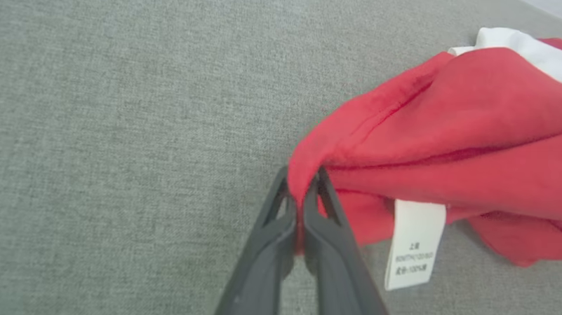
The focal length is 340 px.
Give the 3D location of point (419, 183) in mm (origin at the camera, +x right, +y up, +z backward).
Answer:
(54, -10, -129)

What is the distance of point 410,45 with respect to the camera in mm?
254

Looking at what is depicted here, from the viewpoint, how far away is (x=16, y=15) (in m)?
0.165

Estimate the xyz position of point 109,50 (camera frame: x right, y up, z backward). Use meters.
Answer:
(-0.084, 0.053, -0.171)

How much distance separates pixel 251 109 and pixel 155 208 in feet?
0.228

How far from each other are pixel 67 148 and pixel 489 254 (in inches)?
8.84

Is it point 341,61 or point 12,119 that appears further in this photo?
point 341,61

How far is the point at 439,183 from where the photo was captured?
0.430 feet

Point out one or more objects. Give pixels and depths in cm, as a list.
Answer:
- red cloth (513, 136): 15.2 cm
- label (414, 241): 13.0 cm

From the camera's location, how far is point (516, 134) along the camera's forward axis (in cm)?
15.3

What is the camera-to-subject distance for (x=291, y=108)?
188 millimetres

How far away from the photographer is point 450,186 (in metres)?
0.132

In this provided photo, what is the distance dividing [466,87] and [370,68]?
0.259 feet

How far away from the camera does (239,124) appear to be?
6.84 inches

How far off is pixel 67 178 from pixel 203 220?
57 mm

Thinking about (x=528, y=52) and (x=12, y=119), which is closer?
(x=12, y=119)

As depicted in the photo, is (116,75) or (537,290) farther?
(537,290)

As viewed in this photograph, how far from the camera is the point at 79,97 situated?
0.156 m
